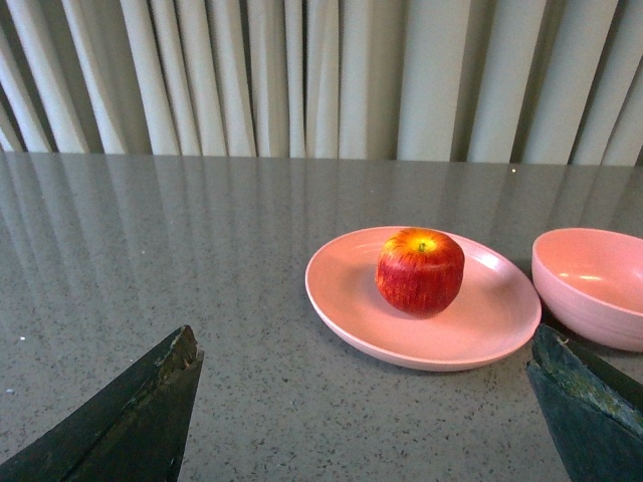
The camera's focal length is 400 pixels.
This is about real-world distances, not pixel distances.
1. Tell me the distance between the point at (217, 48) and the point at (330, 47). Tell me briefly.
178 mm
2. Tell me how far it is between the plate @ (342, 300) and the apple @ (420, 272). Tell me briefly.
Estimated: 79 mm.
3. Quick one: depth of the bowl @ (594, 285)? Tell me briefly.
Its depth is about 373 mm.
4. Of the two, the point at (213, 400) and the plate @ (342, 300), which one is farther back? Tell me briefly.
The plate @ (342, 300) sits farther back.
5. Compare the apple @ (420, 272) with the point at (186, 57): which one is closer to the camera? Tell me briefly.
Pretty sure it's the apple @ (420, 272).
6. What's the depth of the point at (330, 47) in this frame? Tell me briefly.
Estimated at 621 mm.
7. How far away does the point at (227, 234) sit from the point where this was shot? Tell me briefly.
Depth: 469 mm.
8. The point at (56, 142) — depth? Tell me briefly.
Around 733 mm.
